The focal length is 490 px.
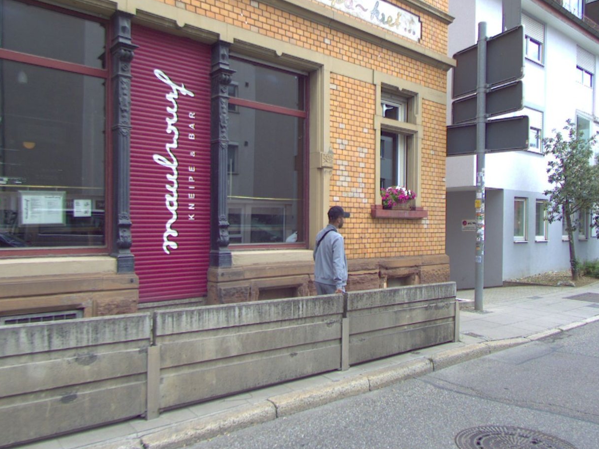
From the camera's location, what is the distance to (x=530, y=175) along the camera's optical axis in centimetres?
1609

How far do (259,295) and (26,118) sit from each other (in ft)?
24.8

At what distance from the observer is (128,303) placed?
207 inches

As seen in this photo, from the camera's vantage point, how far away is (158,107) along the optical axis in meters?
5.82

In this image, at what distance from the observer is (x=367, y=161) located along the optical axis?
7.96 meters

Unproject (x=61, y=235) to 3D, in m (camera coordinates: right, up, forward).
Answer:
(-2.93, -0.13, 5.97)

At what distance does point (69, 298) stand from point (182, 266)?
1.45 metres

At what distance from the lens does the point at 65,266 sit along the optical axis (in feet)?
16.2

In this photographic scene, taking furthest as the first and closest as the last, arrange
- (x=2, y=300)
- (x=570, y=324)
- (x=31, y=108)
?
1. (x=31, y=108)
2. (x=570, y=324)
3. (x=2, y=300)

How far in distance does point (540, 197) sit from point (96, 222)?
15.2m

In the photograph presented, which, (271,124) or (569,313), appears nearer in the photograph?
(569,313)

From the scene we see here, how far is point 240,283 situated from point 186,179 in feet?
4.71

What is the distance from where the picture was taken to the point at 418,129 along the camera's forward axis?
8.85m

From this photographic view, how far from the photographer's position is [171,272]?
593 centimetres

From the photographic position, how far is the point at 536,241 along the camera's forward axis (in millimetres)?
16422

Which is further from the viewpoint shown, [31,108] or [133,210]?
[31,108]

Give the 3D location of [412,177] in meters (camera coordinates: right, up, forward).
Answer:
(2.00, 0.81, 8.87)

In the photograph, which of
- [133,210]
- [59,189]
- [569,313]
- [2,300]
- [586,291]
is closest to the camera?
[2,300]

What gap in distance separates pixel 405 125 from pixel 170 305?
16.4 feet

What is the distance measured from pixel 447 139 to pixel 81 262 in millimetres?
7533

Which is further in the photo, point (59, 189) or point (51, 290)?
point (59, 189)

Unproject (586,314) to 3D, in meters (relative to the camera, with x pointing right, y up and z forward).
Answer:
(5.22, -1.59, 9.12)

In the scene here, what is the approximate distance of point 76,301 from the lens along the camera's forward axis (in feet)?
16.2
